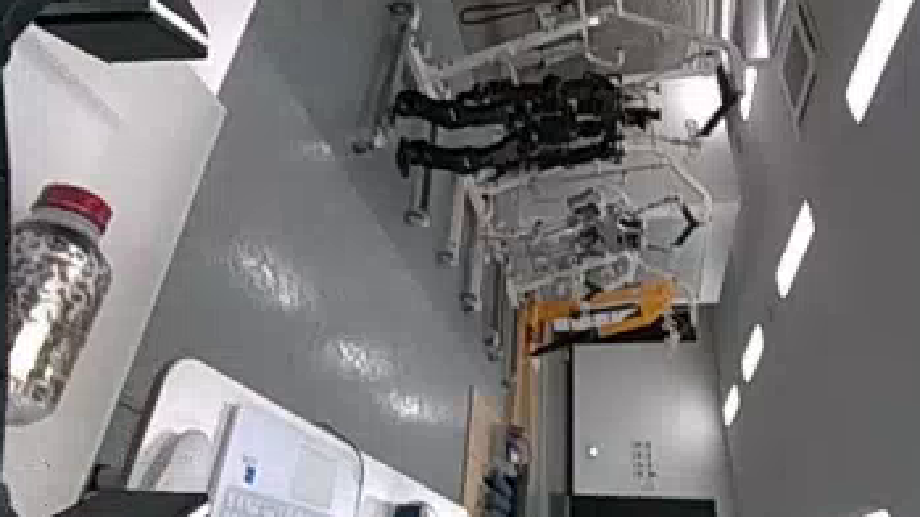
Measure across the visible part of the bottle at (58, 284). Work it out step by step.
Physical span ≈ 12.8 cm
Edges: (54, 409), (63, 185)
Span in the image = √((63 − 54)² + (409 − 185)²) = 224 px
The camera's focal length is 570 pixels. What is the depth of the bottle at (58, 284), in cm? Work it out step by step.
Depth = focal length × physical span / span in the image = 570 × 12.8 / 224 = 32.6 cm
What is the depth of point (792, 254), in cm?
533.9
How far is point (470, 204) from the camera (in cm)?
435.3
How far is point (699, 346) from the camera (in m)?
8.893
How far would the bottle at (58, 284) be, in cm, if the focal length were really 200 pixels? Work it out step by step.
Depth = focal length × physical span / span in the image = 200 × 12.8 / 224 = 11.4 cm
